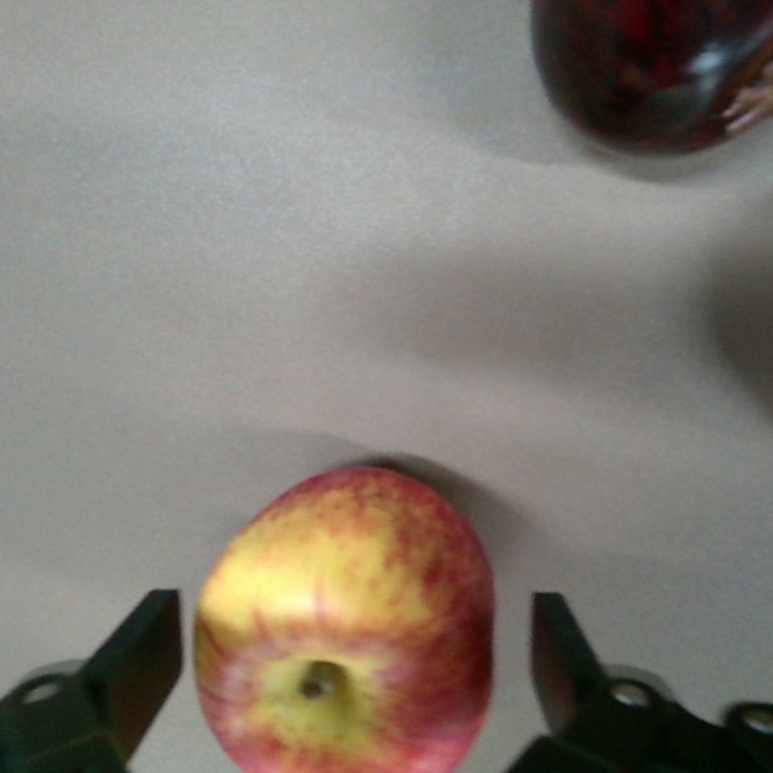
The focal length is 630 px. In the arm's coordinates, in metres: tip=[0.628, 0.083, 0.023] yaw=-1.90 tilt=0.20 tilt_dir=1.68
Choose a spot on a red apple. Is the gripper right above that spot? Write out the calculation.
Red apple: at (347, 612)
Where the gripper would land: (355, 629)
Error right in the picture ~ 0.008 m
Error up in the picture ~ 0.026 m
Picture right, in the arm's axes = (cos(yaw), sin(yaw)) = (cos(-1.90), sin(-1.90)) = (-0.323, -0.946)
Picture up, in the arm's axes = (-sin(yaw), cos(yaw)) = (0.946, -0.323)
Move = error right * picture right + error up * picture up = 0.008 * (-0.323, -0.946) + 0.026 * (0.946, -0.323) = (0.022, -0.016) m
Target = tip + move = (0.628, 0.083) + (0.022, -0.016) = (0.650, 0.067) m
Distance to move = sqrt(0.022**2 + (-0.016)**2) = 0.027 m
Lined up (within 0.02 m)? 0.027 >= 0.02, so no
